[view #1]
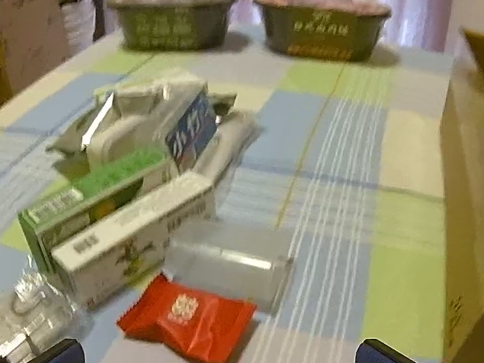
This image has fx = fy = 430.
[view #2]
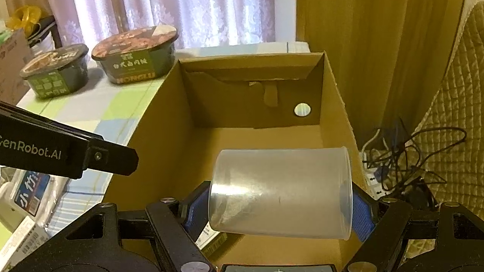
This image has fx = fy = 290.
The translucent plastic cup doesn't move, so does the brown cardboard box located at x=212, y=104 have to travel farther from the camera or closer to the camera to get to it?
Closer

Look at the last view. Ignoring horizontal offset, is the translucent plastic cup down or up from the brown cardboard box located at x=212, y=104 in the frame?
Down

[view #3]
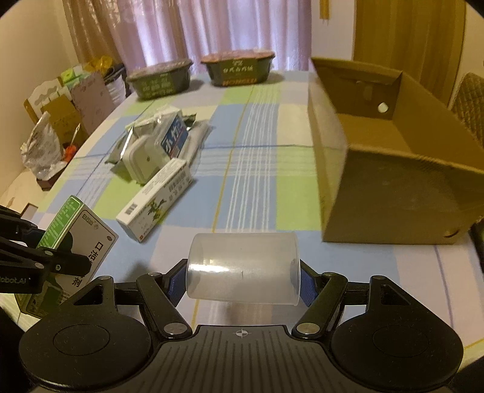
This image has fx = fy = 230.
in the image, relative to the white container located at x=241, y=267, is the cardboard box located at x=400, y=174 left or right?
Right

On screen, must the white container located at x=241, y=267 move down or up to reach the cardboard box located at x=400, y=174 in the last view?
Up

